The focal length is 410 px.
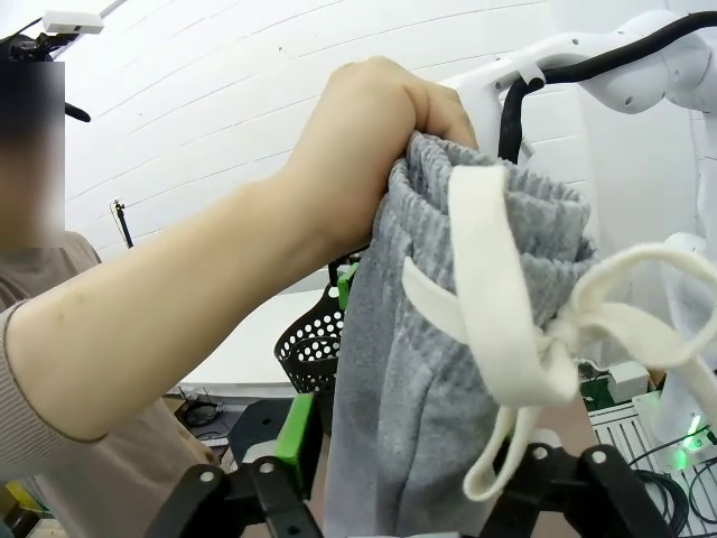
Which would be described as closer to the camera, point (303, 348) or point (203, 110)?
point (303, 348)

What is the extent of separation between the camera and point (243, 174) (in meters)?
1.814

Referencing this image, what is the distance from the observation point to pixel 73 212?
84.36 inches

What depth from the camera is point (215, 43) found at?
5.302 feet

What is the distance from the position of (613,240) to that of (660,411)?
1113mm

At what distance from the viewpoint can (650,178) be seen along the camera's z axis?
1365 mm

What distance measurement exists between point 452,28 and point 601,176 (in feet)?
2.843

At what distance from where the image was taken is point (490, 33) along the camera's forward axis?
1.403 meters

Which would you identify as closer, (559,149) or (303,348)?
(303,348)

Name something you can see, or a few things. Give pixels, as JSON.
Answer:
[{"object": "grey cloth", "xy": [402, 392]}]

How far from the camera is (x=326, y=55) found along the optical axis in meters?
1.573

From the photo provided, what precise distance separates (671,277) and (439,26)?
137.8 cm

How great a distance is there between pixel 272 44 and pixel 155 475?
1721 mm

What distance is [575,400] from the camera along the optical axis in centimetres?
62.7

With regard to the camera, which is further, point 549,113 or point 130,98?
point 130,98

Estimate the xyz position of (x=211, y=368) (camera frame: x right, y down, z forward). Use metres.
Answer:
(-0.425, 0.271, 1.097)

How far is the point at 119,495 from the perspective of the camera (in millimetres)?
427

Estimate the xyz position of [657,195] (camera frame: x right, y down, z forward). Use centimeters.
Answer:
(128.1, -33.6, 138.1)
